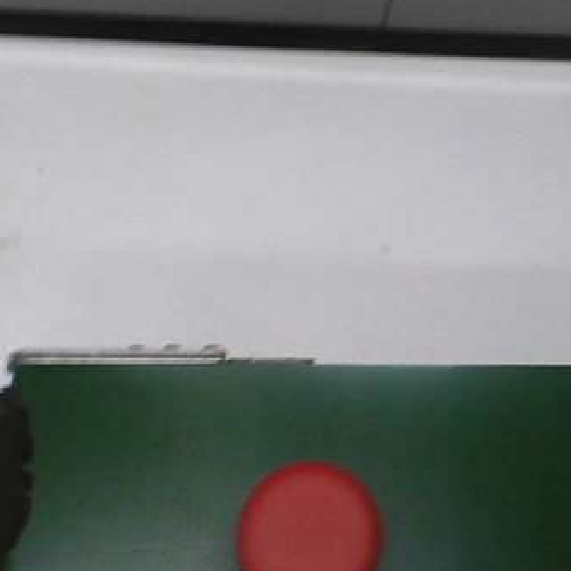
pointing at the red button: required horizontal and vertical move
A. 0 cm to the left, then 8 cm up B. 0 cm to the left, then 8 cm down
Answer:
B. 0 cm to the left, then 8 cm down
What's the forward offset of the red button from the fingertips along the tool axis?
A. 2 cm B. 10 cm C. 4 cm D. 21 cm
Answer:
B. 10 cm
